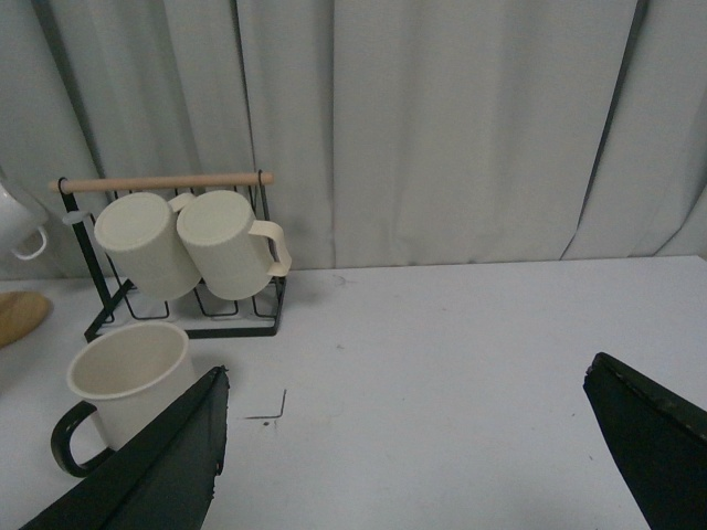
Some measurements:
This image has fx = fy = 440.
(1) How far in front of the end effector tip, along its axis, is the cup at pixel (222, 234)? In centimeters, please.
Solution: 30.7 cm
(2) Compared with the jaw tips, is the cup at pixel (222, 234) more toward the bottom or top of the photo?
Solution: top
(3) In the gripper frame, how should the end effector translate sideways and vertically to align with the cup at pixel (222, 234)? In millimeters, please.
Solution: left: 136 mm / down: 112 mm
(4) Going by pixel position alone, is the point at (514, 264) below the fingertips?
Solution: no
